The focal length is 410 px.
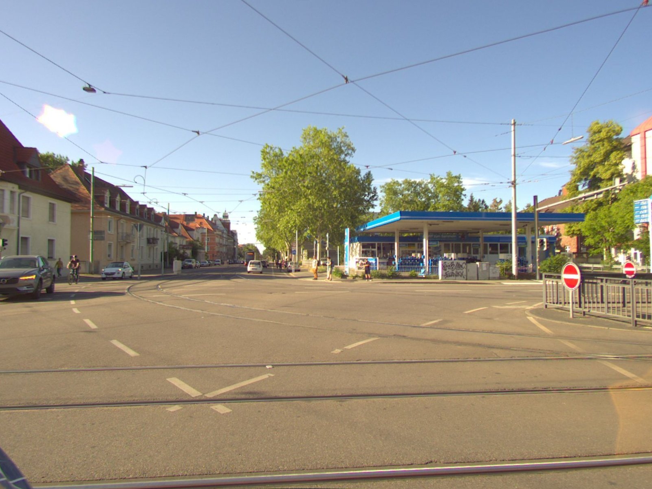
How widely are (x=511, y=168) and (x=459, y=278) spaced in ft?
30.2

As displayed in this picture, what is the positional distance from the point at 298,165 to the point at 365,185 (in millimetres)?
8053

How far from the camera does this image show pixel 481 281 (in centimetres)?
3126

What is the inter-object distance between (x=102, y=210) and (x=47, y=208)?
1380 cm

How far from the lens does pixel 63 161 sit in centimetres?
7273

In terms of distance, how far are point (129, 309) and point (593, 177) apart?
61.7 metres

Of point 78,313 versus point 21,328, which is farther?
point 78,313

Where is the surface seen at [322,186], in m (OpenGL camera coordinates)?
(-0.38, 6.19, -44.57)

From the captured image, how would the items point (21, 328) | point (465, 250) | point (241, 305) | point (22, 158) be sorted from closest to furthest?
point (21, 328) → point (241, 305) → point (22, 158) → point (465, 250)

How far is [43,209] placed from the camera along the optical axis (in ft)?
115

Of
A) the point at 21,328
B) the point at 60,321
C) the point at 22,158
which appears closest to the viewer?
the point at 21,328

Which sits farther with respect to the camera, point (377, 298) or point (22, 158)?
point (22, 158)

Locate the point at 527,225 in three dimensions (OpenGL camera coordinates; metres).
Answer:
(17.90, 1.61, -37.02)

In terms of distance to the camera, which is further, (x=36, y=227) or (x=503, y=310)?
(x=36, y=227)

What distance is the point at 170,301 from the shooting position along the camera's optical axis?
15.4 meters

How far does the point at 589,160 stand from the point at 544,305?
53.9 metres

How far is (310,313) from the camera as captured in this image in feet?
38.3

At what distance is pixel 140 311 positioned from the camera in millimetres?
12053

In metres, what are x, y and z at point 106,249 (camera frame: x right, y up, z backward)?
(-27.01, -0.57, -48.75)

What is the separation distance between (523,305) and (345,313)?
20.4ft

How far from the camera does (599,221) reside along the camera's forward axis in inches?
1874

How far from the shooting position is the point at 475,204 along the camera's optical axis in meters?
80.7

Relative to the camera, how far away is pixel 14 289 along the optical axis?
1459 centimetres
